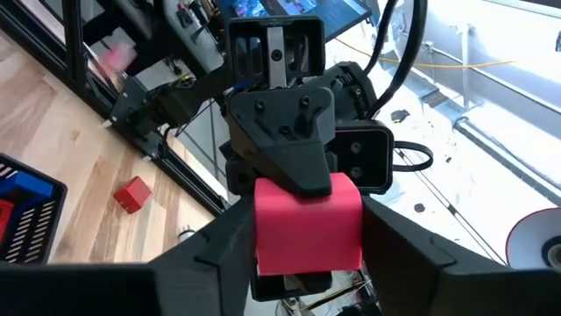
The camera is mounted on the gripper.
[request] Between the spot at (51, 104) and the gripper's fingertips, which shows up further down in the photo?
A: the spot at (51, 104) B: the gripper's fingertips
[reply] B: the gripper's fingertips
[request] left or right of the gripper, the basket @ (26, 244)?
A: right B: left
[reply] B: left
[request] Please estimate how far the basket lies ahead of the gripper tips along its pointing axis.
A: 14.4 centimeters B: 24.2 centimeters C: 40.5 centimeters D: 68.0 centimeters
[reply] A: 14.4 centimeters
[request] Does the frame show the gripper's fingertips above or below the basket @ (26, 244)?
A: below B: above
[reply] B: above
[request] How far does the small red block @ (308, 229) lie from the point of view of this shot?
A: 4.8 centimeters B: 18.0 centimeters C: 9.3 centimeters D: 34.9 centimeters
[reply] C: 9.3 centimeters
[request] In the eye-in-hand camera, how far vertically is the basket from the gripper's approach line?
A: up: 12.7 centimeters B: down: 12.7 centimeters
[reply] B: down: 12.7 centimeters
